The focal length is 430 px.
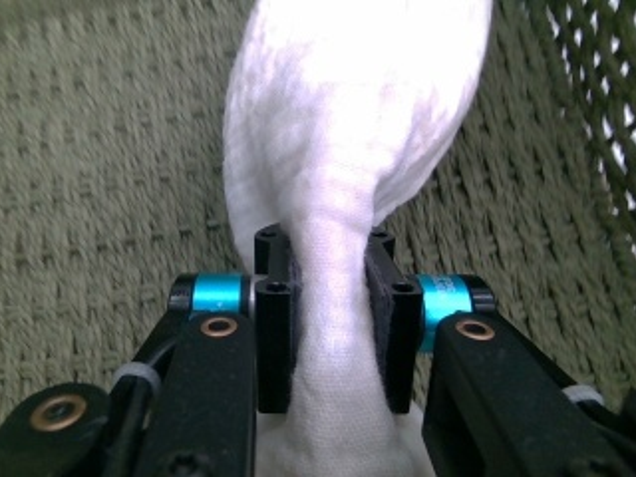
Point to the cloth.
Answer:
(354,150)

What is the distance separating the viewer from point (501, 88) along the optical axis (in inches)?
6.79

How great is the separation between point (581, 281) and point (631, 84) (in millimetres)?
65

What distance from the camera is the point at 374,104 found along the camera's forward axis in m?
0.111

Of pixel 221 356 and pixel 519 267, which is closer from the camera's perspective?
pixel 221 356

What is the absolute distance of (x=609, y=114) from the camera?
155 millimetres

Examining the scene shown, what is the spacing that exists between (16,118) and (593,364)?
9.14 inches

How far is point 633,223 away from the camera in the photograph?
0.153 meters

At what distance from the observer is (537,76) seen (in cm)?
17.5

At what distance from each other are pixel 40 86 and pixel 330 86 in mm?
131

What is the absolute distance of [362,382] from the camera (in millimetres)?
82

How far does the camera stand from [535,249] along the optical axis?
0.157 meters

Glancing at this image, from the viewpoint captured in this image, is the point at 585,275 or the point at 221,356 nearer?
the point at 221,356

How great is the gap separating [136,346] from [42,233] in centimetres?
5.7

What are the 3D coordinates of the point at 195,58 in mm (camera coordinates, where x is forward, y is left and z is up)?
(172, 50, 74)

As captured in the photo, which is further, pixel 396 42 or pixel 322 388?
pixel 396 42

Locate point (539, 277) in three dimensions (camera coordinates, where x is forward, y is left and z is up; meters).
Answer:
(0.155, -0.076, -0.013)

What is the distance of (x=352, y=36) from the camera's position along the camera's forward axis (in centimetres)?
13.1
